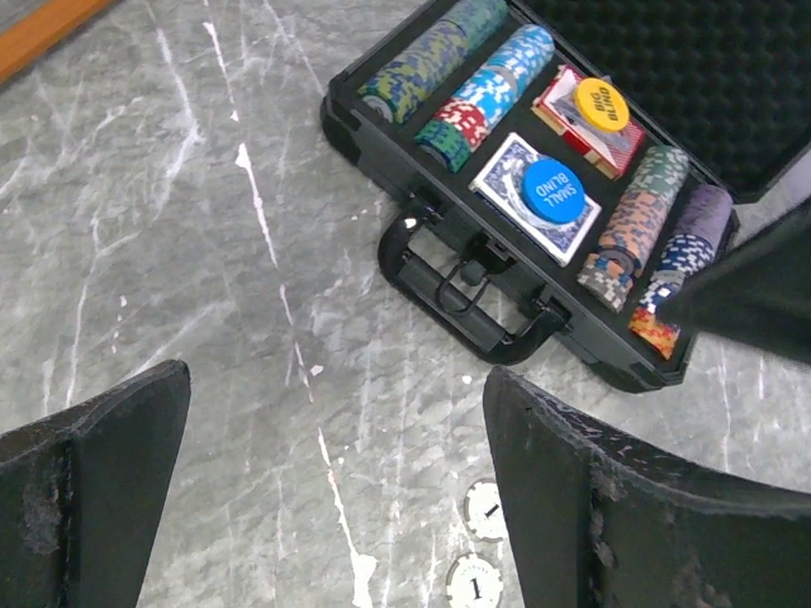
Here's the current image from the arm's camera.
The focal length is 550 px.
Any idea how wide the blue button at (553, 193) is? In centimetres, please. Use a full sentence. The real width of the blue button at (553, 193) is roughly 4.8 cm.
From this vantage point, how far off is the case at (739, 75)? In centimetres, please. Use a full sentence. The distance from the camera to the case at (739, 75) is 47.9 cm.
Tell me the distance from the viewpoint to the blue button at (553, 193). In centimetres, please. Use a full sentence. The blue button at (553, 193) is at a depth of 38.3 cm.
